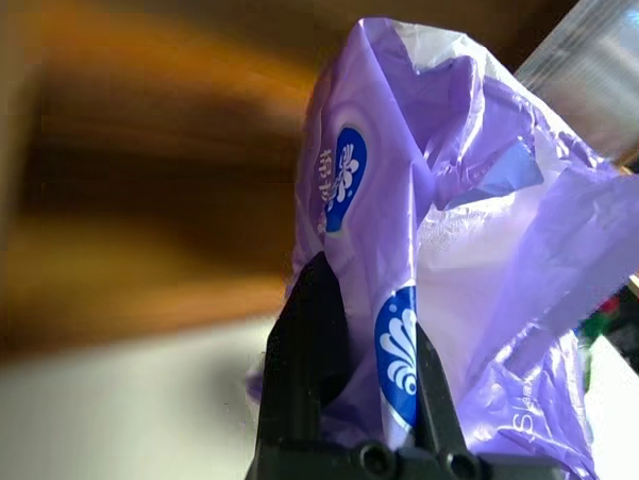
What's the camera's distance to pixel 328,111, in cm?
9.8 cm
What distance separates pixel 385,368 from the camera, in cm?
6.9 cm
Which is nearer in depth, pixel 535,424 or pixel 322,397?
pixel 322,397
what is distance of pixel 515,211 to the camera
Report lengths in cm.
11.0 cm
